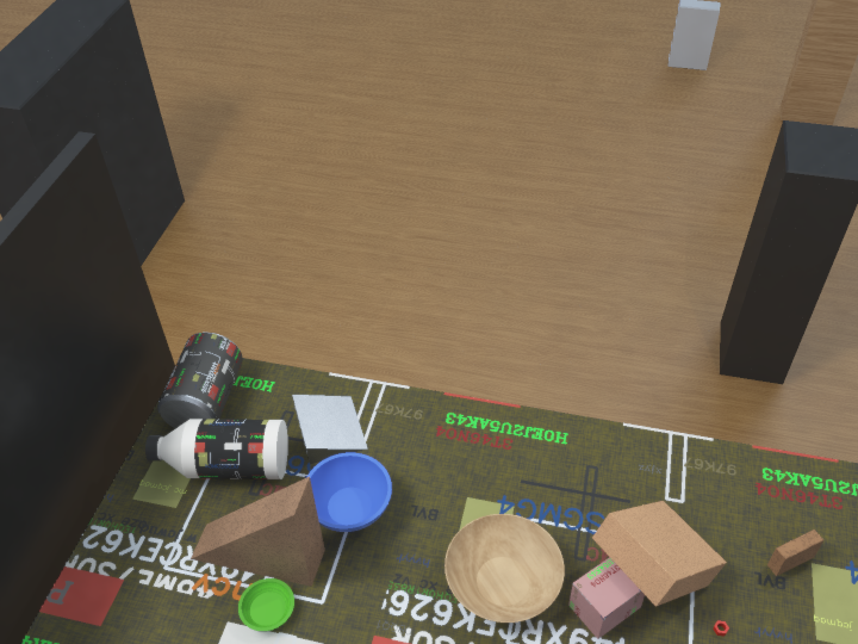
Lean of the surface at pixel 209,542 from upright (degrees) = 45
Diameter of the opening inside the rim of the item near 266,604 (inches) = 2
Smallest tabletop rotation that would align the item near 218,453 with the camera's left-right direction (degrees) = 2
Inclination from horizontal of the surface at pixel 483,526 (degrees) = 50
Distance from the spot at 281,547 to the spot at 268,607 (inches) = 3
